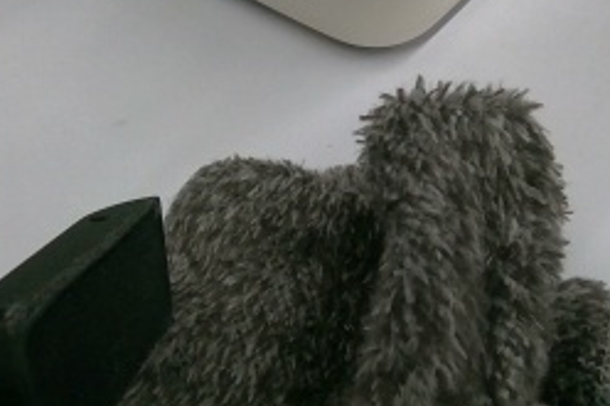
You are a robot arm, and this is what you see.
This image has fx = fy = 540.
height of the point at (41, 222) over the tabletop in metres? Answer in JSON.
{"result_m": 0.000}
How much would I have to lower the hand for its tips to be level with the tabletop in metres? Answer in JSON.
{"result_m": 0.060}
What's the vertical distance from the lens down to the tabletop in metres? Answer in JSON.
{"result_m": 0.159}
